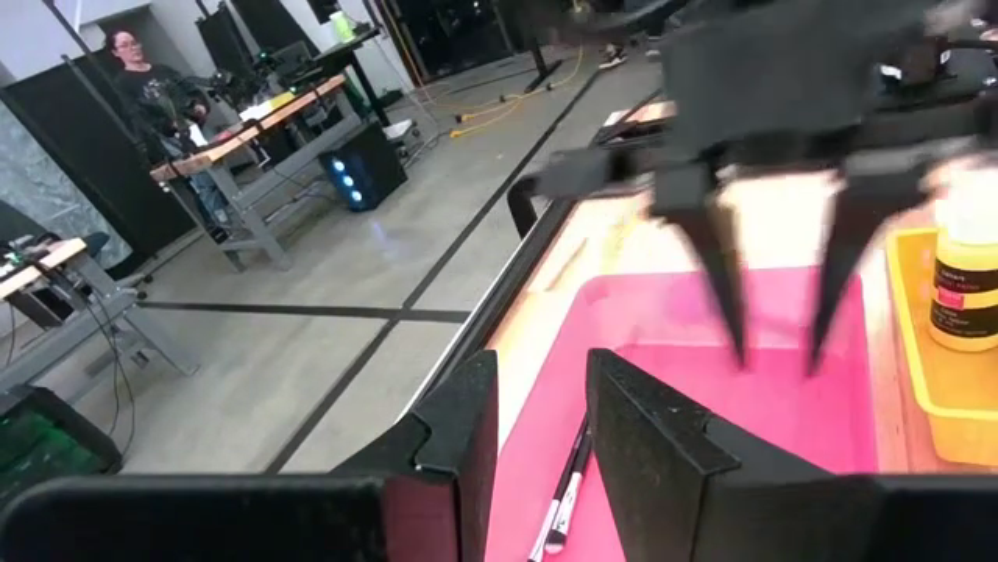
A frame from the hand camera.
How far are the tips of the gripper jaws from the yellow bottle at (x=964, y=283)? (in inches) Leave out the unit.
12.0
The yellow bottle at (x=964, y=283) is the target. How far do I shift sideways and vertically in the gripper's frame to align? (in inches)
right: 9.9, down: 1.6
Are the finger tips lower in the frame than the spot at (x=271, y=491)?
no
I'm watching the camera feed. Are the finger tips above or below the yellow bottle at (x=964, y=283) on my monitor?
below
